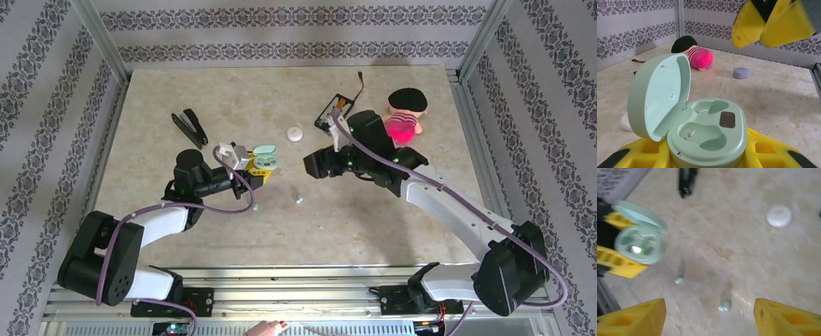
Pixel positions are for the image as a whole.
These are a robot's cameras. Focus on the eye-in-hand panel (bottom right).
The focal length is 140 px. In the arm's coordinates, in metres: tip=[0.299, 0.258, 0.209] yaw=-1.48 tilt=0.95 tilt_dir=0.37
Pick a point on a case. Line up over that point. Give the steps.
Case: pixel (640, 245)
Going straight down, the gripper lands at: (746, 313)
Gap right in the picture ≈ -0.085 m
Gap up in the picture ≈ 0.067 m
Picture right, in the arm's axes = (cos(yaw), sin(yaw)) = (cos(-1.48), sin(-1.48)) = (0.091, -0.996)
Picture up, in the arm's axes = (-sin(yaw), cos(yaw)) = (0.996, 0.091)
Move = gap right * picture right + gap up * picture up = -0.085 * (0.091, -0.996) + 0.067 * (0.996, 0.091) = (0.059, 0.091) m
Target = tip + move = (0.299, 0.258) + (0.059, 0.091) = (0.358, 0.349) m
Distance to move = sqrt(0.059^2 + 0.091^2) = 0.108 m
Lined up already (within 0.02 m)? 0.108 >= 0.02, so no
